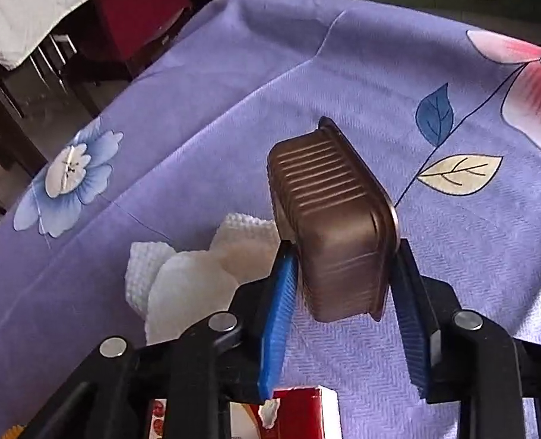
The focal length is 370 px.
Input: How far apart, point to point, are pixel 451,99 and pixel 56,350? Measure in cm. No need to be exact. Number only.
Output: 31
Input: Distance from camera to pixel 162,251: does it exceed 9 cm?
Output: Yep
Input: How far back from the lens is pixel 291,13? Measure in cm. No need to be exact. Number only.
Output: 30
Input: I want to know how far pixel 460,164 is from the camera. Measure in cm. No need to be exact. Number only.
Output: 18
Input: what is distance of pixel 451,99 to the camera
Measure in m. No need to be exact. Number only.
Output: 0.21
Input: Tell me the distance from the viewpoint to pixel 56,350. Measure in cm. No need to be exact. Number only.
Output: 20
